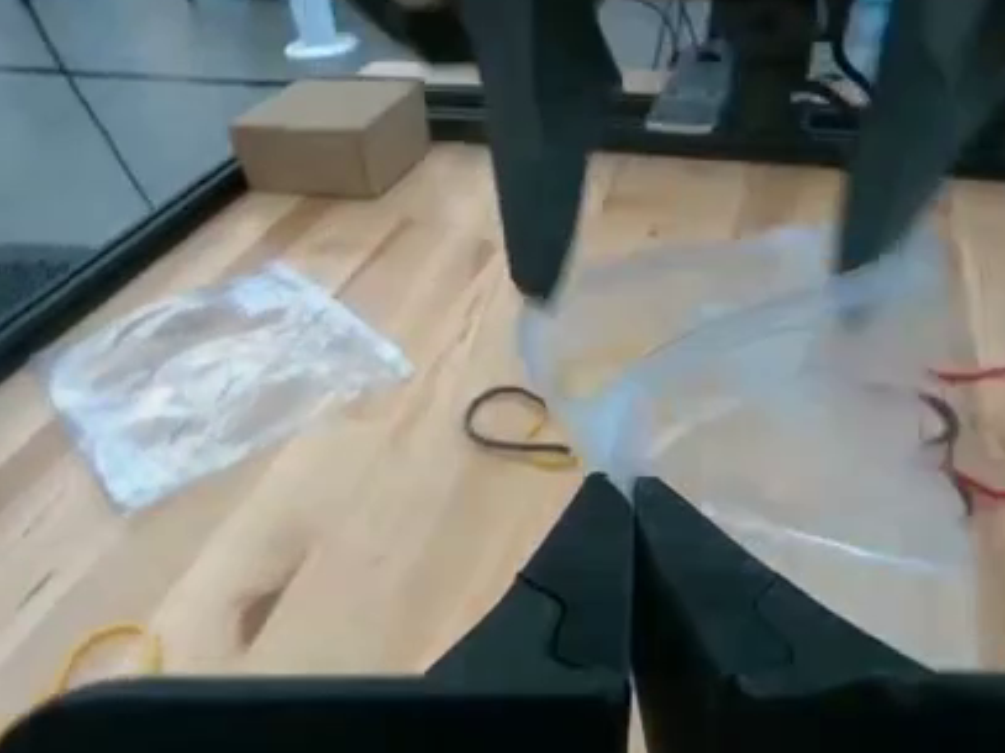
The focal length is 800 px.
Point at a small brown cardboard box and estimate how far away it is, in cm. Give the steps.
Position in the image: (332, 141)
Edges: (233, 138), (428, 138)
Span in the image = 428 − 233 = 195 px
True span ≈ 14.2 cm
Distance = focal length × true span / span in the image = 800 × 14.2 / 195 = 58.3 cm
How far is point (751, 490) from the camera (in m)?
0.34
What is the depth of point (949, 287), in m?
0.45
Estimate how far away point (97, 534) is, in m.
0.34
